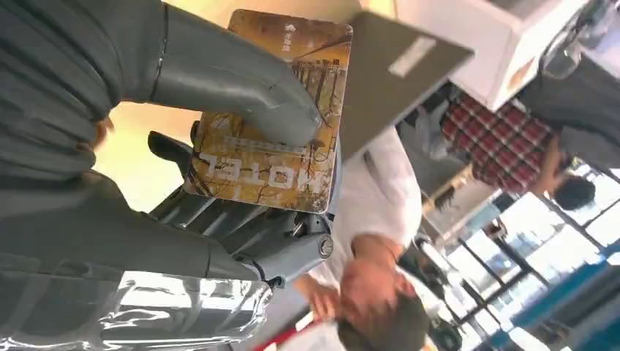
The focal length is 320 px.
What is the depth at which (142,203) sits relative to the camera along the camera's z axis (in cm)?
59.6

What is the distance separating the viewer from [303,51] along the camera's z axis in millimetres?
125

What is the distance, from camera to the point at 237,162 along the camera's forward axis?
0.12 m

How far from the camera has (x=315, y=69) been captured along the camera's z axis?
0.12 m

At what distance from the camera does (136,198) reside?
1.886 ft

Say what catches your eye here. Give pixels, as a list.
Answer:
- brown-and-yellow hotel card (256, 167)

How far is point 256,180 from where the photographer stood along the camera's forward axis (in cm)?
11.9

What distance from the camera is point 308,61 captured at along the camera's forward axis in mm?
125
